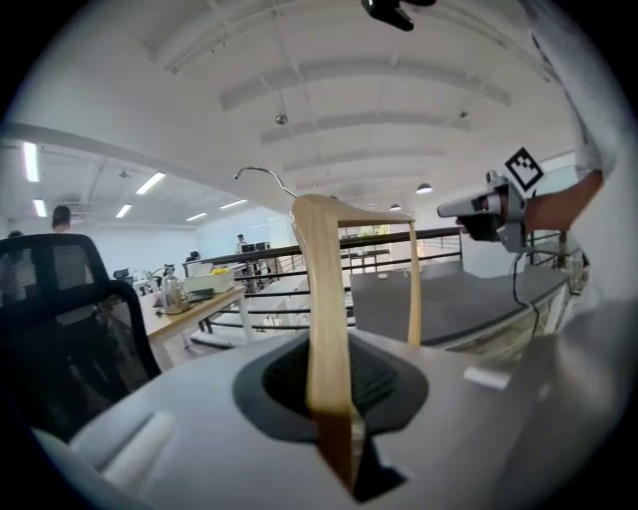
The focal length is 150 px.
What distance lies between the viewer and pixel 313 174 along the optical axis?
514.4cm

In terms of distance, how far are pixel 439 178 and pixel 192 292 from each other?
24.704 ft

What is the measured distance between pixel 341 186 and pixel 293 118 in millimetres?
3922

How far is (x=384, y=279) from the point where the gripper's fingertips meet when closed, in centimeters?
85.4

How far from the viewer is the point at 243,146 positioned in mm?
2495

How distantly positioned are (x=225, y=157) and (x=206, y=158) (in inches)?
19.19

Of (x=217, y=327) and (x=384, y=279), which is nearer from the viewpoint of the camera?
(x=384, y=279)

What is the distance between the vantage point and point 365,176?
18.116 ft

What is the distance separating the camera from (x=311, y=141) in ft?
11.36

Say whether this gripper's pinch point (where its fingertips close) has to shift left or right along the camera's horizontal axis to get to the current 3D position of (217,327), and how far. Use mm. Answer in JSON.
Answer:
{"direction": "left", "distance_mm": 1422}

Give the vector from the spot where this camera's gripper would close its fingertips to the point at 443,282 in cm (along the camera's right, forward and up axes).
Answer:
(59.7, 53.8, -8.9)

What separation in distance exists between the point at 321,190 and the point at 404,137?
405.1cm

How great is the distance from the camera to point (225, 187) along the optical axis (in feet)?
7.21

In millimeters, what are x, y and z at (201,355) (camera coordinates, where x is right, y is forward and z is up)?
(-1349, 1193, -1107)

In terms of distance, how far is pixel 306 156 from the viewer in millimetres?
4105

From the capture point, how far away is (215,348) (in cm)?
133.5

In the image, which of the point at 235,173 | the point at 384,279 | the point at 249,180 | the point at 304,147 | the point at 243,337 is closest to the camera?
the point at 384,279

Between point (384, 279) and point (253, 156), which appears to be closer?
point (384, 279)

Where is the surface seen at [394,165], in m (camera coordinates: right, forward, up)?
(2.528, 4.731, 3.244)

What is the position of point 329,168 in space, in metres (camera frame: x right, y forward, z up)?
(0.166, 4.832, 3.006)

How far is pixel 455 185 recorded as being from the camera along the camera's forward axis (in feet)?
13.34

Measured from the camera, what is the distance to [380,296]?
2.141 feet

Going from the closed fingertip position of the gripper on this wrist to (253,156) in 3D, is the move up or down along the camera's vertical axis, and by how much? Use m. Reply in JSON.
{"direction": "up", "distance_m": 2.313}

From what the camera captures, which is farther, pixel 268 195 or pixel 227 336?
pixel 268 195

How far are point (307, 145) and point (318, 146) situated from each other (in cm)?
31.6

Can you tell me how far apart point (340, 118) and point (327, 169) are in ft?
7.15

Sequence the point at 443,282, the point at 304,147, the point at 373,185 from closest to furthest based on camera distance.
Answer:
the point at 443,282
the point at 304,147
the point at 373,185
